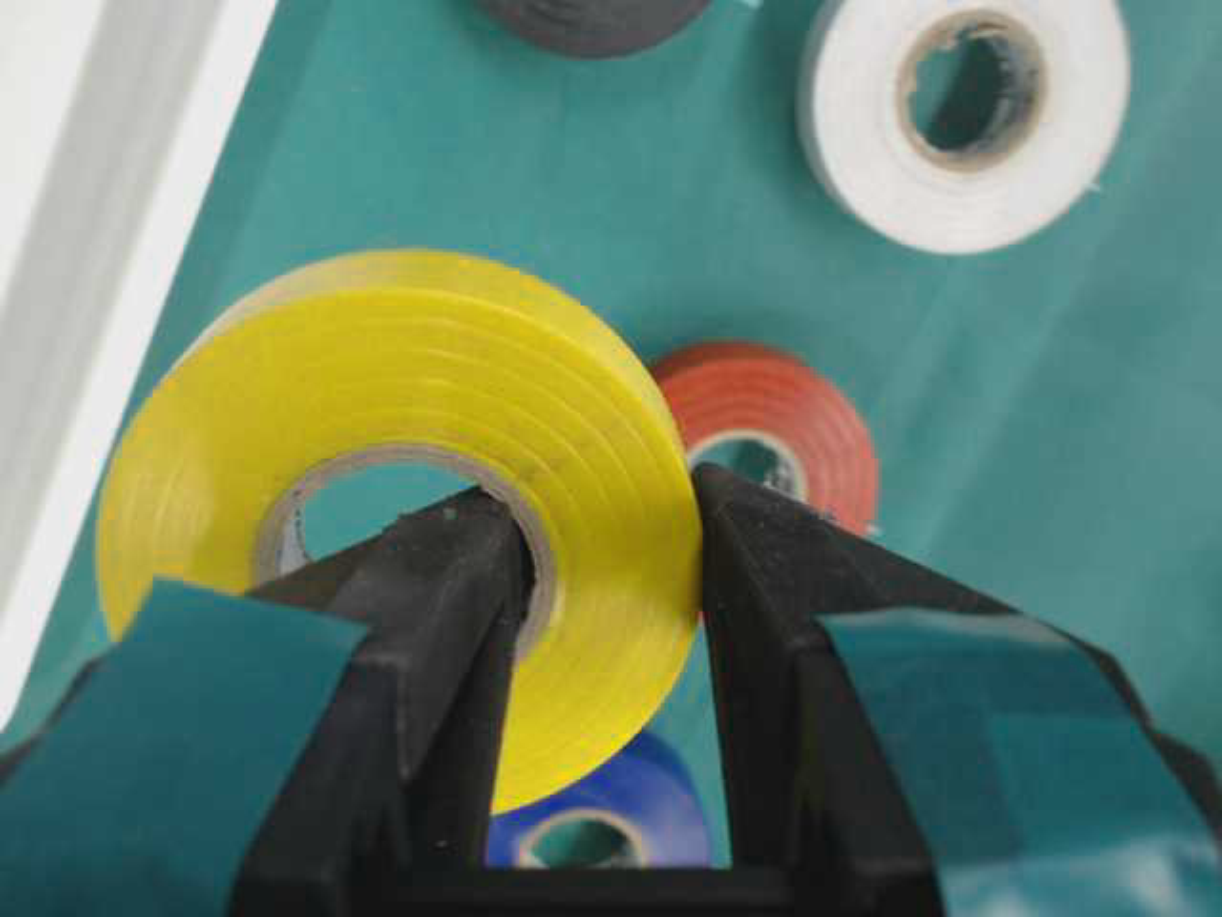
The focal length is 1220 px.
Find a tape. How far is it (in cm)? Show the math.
Pixel: (982, 195)
Edges: (800, 127), (1119, 127)
Apparent size = 1119 − 800 = 319 px
Physical size ≈ 7.8 cm
Depth = focal length × physical size / apparent size = 1220 × 7.8 / 319 = 29.8 cm
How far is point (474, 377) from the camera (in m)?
0.136
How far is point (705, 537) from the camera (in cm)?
14.8
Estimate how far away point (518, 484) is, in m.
0.143
